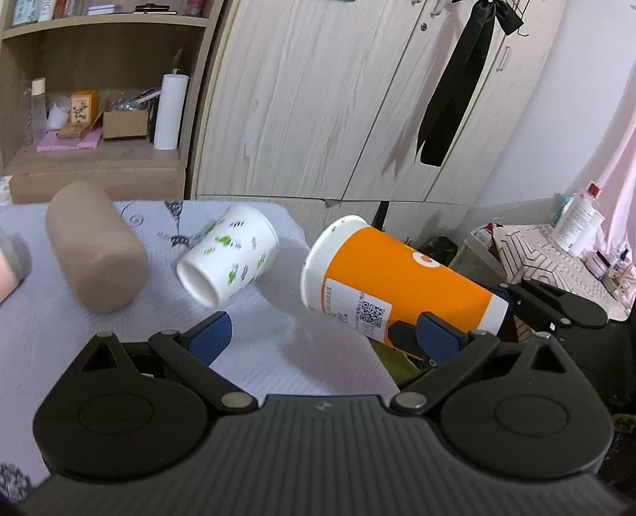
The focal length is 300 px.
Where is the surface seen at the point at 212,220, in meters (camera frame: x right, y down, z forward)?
(-0.133, -0.028, 0.345)

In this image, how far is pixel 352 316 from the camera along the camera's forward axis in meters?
0.196

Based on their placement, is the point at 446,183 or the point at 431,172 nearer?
the point at 431,172

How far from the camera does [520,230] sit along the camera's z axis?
1.720 feet

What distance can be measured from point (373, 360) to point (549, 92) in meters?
1.271

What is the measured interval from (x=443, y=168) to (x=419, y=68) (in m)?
0.410

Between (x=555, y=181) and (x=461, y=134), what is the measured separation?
1.512 ft

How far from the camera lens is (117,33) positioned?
0.482 metres

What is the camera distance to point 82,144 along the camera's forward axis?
48.9 centimetres

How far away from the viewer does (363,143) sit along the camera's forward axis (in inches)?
27.58

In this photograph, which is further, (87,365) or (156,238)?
(156,238)

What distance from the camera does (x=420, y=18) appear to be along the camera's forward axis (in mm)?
498

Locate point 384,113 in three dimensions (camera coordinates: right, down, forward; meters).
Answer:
(0.155, -0.318, 0.661)

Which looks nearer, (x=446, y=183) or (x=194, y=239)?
(x=194, y=239)

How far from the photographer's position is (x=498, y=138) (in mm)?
975

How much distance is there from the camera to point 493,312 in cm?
15.7

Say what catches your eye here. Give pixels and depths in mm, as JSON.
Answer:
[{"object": "wooden wardrobe", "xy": [338, 99], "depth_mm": 586}, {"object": "cluttered side table", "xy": [557, 253], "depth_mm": 501}, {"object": "orange cup", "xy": [398, 283], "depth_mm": 181}, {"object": "brown cup", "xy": [94, 251], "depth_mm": 168}, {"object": "patterned cloth", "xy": [278, 357], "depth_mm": 238}]

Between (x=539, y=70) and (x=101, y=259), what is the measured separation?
55.21 inches
